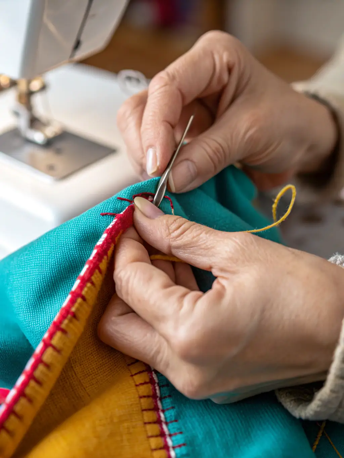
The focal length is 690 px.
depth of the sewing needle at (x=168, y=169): 40.3 cm
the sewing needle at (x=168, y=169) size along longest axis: 5.6 cm
